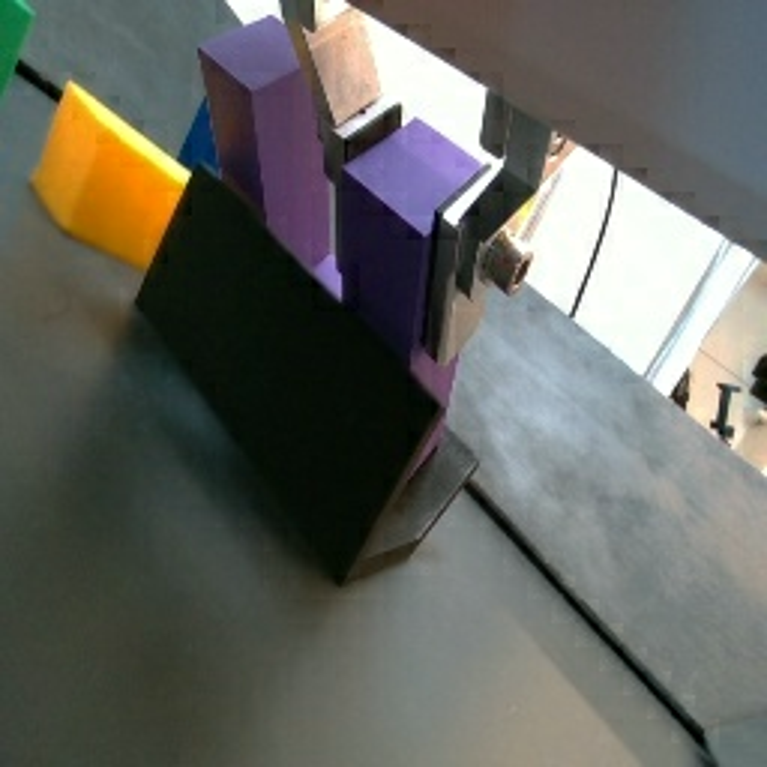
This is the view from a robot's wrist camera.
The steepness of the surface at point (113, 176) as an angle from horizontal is 89 deg.
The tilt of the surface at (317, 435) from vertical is 1 deg.
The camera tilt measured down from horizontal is 7 deg.
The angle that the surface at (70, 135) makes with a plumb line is 1 deg.
